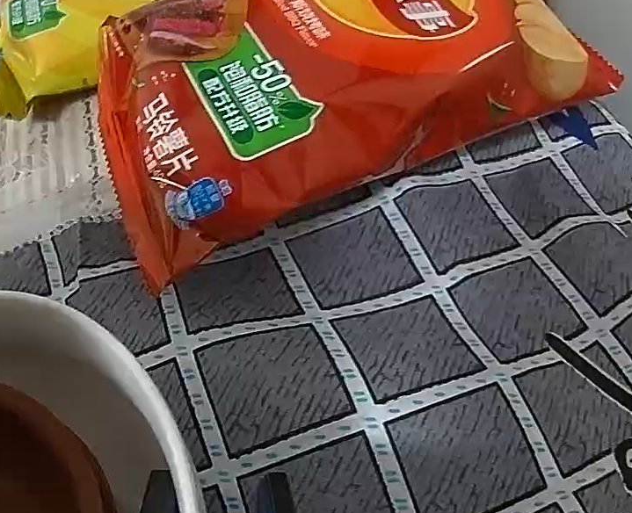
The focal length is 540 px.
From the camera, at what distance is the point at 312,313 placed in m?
0.168

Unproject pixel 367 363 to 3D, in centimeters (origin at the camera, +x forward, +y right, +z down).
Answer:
(15.3, 1.5, 3.0)

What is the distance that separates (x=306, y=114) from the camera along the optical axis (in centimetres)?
15.8

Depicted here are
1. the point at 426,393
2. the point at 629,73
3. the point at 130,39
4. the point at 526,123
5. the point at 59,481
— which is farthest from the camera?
the point at 629,73

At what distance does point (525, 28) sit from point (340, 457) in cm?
16.1

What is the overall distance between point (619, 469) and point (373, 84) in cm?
13.3

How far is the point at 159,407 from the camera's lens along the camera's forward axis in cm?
9.3

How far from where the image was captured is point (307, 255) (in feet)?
0.613

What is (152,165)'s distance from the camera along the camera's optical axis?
15.5 centimetres

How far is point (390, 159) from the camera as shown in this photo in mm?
173

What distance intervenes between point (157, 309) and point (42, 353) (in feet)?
0.164

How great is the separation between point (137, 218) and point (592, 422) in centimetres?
15.0

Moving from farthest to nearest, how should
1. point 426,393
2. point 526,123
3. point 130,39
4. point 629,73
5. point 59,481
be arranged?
point 629,73, point 526,123, point 130,39, point 426,393, point 59,481

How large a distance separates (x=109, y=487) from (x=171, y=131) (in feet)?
0.335

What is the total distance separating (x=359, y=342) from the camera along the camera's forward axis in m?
0.159

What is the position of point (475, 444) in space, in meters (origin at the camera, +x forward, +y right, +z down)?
(0.138, 0.045, 0.049)

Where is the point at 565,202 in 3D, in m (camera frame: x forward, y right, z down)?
(0.197, 0.099, -0.024)

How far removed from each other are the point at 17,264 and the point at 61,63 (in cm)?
10.6

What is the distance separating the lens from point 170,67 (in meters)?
0.162

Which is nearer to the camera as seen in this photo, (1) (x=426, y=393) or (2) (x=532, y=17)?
(1) (x=426, y=393)

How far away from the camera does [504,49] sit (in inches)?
6.84

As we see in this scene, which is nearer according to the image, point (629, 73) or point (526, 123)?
point (526, 123)

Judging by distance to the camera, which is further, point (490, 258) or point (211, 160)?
point (490, 258)
